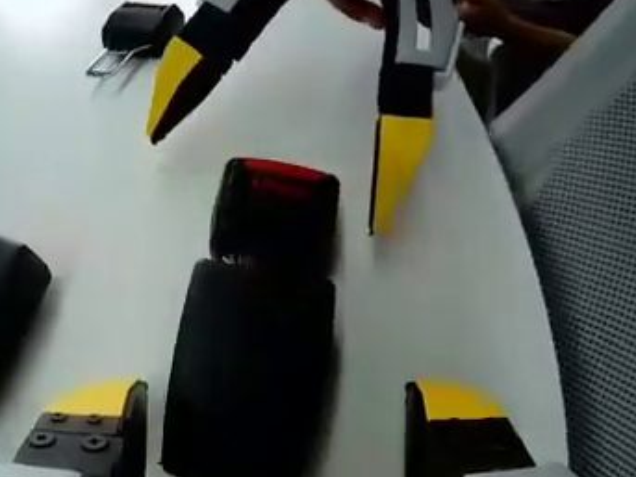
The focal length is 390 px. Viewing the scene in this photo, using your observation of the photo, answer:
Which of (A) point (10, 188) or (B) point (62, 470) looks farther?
(A) point (10, 188)

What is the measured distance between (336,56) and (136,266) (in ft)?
0.671

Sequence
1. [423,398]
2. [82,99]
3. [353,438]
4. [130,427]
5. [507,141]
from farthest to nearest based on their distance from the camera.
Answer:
[507,141] > [82,99] > [353,438] > [423,398] > [130,427]

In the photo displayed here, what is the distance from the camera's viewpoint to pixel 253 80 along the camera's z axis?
232 mm

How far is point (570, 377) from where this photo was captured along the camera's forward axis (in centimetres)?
17.8

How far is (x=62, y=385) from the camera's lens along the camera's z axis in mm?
120

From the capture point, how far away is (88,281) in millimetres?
144

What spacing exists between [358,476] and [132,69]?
0.848 ft

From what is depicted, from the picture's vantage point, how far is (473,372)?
0.159m

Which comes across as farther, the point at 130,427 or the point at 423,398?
the point at 423,398

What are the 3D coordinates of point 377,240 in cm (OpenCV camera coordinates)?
(2.8, 0.1, 18.6)

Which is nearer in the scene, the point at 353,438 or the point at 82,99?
the point at 353,438

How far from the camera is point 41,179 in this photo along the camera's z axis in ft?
0.535

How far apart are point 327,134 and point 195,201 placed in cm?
8.5

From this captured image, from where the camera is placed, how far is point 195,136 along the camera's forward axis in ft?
0.647

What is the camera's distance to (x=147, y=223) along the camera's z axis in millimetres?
165

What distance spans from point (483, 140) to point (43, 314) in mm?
271

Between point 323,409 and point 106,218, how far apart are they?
0.125 metres

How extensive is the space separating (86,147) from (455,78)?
26.9 cm

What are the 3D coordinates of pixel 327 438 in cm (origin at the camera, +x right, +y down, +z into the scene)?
(0.5, 7.5, 13.4)

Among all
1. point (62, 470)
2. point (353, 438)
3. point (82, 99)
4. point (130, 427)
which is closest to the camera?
point (62, 470)

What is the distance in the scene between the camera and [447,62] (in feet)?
0.484

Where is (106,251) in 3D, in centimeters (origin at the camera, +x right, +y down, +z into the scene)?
(-9.1, 0.7, 15.3)
